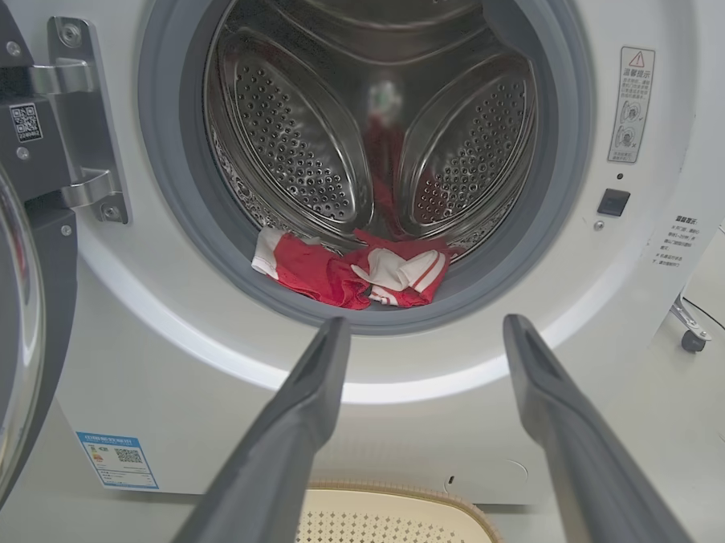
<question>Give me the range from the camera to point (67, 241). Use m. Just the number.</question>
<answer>0.295</answer>
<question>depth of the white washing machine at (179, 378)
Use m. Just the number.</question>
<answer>0.405</answer>
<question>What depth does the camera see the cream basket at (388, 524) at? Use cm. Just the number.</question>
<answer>42.6</answer>
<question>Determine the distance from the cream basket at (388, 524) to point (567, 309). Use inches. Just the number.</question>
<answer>12.2</answer>
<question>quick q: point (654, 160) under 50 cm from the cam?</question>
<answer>yes</answer>
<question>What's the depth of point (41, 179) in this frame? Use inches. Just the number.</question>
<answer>10.6</answer>
